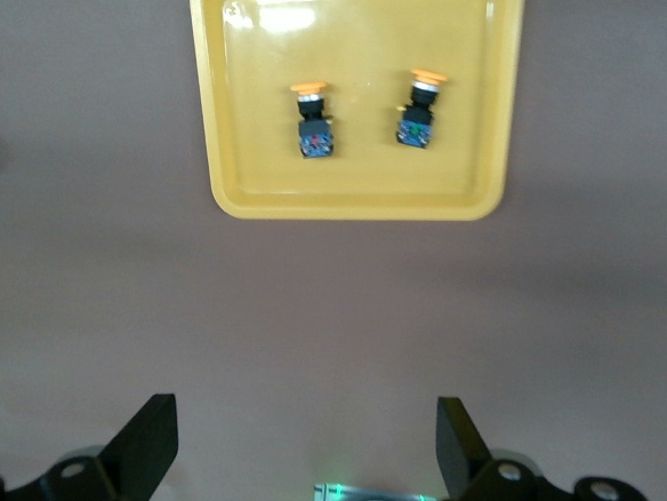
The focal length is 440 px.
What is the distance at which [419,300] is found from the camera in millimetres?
570

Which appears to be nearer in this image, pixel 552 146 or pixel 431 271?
pixel 552 146

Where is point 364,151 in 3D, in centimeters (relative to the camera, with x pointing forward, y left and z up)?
(51.3, -3.7, 11.5)

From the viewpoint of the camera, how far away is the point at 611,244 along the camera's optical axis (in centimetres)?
51.8

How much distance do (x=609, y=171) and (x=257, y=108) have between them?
0.406 m

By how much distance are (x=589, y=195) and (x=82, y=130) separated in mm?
607

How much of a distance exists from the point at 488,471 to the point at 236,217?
48.6 cm

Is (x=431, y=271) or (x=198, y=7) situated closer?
(x=198, y=7)

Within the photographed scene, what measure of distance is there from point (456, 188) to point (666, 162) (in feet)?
0.754

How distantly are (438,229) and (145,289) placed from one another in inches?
15.70

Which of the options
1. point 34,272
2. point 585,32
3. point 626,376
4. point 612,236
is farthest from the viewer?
point 34,272

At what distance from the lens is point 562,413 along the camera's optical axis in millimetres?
609

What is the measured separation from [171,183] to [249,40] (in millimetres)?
195

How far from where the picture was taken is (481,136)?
49.2 centimetres

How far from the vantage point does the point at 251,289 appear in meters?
0.591

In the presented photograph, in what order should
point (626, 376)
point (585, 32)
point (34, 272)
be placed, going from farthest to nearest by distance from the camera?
point (34, 272) > point (626, 376) > point (585, 32)

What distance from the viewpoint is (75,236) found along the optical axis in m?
0.590

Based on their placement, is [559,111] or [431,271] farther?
[431,271]

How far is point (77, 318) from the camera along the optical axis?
0.637m

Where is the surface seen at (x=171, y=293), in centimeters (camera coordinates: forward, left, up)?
(60.6, 22.0, -5.8)

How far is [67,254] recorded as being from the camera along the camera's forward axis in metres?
0.601

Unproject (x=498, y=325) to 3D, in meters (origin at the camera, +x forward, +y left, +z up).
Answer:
(0.571, -0.215, -0.097)

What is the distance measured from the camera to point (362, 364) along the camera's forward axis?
2.013 feet
